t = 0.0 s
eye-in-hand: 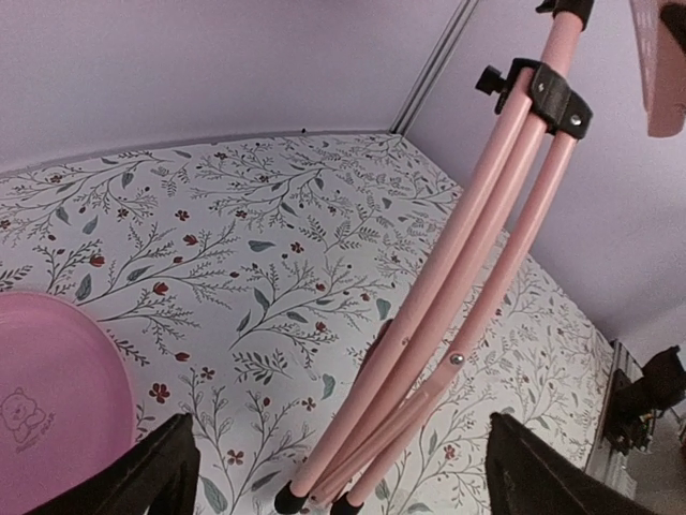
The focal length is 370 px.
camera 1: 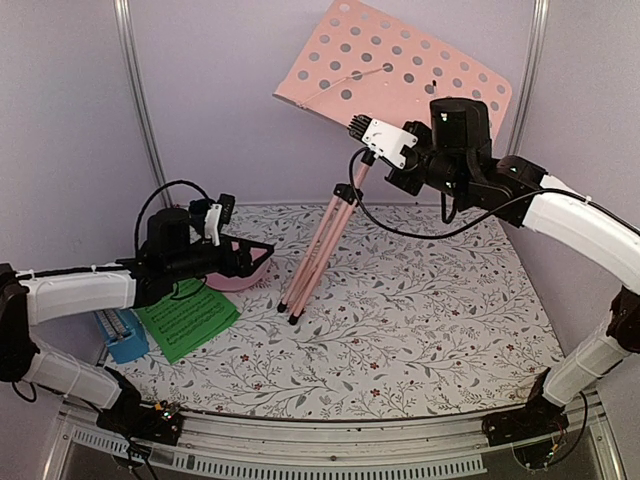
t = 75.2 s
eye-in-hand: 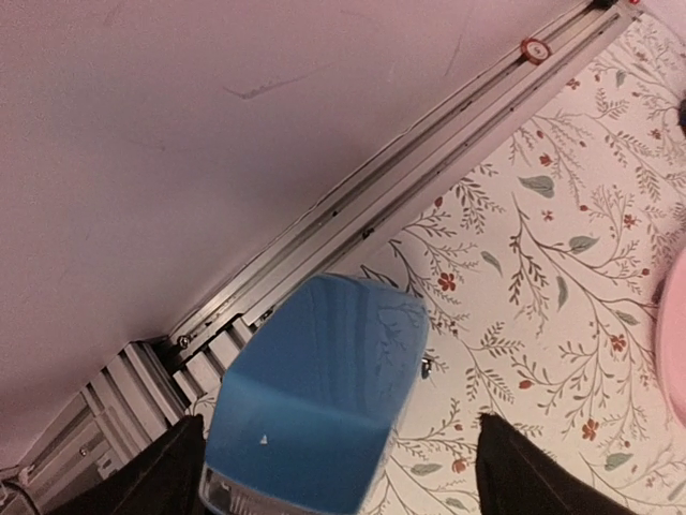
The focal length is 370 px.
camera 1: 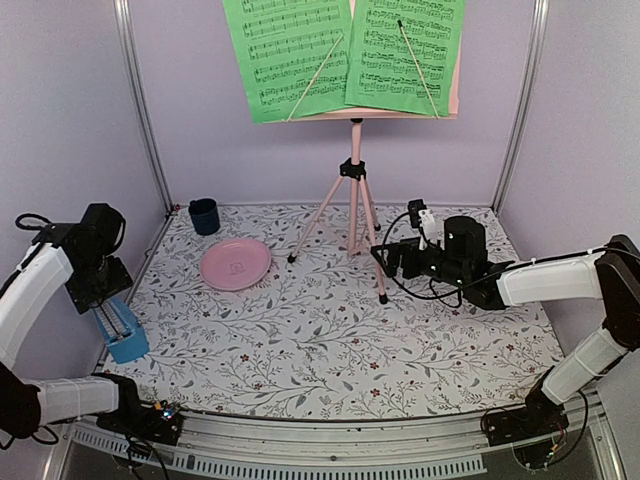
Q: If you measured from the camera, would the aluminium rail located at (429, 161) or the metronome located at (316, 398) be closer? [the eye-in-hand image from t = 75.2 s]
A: the metronome
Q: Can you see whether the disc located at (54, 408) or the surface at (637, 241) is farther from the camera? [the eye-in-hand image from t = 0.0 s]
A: the surface at (637, 241)
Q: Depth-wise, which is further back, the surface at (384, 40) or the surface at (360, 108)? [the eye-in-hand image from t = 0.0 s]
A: the surface at (360, 108)
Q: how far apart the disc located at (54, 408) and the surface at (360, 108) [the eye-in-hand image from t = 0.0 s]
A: 74.9 cm
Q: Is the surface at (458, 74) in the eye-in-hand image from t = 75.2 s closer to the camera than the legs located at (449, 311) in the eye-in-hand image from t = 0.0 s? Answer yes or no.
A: no
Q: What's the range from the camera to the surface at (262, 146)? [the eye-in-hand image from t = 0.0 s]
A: 56.4 cm
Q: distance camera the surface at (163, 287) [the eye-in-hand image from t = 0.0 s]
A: 32.4 cm
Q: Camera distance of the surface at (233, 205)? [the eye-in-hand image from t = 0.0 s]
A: 44.2 cm
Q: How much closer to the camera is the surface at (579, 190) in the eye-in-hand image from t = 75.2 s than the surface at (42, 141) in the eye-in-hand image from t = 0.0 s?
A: 8.2 cm
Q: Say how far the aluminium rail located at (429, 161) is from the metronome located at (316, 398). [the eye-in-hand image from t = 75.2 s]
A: 27.1 cm
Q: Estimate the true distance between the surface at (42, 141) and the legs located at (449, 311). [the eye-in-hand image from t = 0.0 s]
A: 49.8 cm
